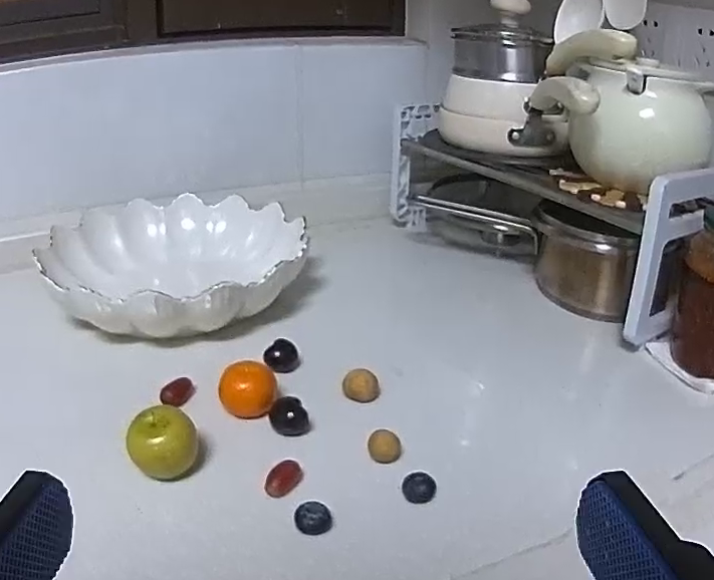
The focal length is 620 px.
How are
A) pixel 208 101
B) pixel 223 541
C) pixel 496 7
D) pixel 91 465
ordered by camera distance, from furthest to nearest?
pixel 208 101 > pixel 496 7 > pixel 91 465 > pixel 223 541

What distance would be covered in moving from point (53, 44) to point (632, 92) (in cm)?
70.5

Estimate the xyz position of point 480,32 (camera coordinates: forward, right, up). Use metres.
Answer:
(0.658, 0.144, 0.294)

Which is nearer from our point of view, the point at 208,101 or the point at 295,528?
the point at 295,528

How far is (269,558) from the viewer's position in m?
0.330

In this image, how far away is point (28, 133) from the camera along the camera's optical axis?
0.647 metres

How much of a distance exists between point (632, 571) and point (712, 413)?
1.489 ft

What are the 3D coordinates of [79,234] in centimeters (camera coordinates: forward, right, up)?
(64.2, -30.9, 6.3)

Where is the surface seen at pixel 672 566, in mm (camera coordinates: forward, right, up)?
(78, 48, -41)

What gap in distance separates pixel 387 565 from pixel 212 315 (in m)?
0.277

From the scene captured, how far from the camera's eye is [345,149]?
83.1cm

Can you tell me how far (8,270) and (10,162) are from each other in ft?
0.446

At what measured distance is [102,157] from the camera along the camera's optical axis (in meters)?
0.698

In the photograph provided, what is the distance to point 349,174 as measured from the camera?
85.0 centimetres

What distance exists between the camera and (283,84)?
2.486 feet

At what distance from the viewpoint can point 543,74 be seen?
2.075ft

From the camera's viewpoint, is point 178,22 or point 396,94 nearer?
point 178,22

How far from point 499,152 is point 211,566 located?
1.724 feet

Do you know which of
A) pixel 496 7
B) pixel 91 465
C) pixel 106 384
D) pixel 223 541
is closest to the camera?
pixel 223 541

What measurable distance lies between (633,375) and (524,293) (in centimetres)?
17.7

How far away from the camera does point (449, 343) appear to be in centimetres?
56.1

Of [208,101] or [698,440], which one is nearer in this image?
[698,440]

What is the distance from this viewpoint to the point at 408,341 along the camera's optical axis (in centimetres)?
56.3
